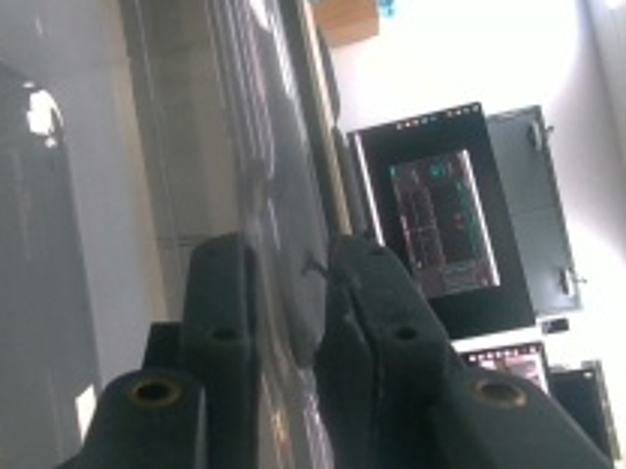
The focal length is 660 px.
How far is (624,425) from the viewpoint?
13.211ft

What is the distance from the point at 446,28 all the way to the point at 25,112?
4.235 meters

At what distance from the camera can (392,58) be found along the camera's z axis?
4219 mm

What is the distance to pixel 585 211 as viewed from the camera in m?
4.102

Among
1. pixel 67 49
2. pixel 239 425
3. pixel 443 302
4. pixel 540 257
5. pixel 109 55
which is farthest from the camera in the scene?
pixel 540 257

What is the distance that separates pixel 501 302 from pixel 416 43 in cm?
285.2

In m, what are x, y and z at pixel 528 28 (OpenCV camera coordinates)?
(1.287, -1.250, 4.178)

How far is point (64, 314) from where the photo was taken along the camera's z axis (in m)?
0.262

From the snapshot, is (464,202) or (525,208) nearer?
(464,202)

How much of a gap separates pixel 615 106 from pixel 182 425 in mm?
4468

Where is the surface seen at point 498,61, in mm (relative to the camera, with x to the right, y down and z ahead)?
(1110, -1054, 4176)

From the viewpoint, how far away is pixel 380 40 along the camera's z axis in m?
4.230

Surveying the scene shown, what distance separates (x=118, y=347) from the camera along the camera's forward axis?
1.007 feet

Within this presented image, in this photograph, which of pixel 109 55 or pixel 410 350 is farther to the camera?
pixel 109 55

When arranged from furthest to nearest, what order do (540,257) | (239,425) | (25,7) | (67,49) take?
1. (540,257)
2. (67,49)
3. (25,7)
4. (239,425)

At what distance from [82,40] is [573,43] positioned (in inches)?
169.00

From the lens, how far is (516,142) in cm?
404.2

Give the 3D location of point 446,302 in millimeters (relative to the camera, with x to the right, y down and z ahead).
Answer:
(336, 175, 1730)

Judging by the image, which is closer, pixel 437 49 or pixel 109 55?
pixel 109 55

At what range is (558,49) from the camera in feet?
13.653

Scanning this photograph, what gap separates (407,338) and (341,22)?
420.1 cm

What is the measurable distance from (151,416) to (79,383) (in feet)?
0.726

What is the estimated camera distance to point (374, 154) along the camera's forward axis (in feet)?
5.920
